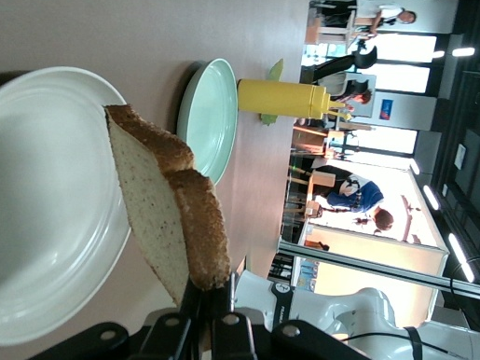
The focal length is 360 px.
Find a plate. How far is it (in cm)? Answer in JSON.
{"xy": [17, 208], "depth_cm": 24.4}
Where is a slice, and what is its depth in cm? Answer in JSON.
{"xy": [167, 208], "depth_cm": 15.7}
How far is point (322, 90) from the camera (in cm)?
67.1
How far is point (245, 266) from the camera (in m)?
1.045
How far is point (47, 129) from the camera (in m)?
0.267
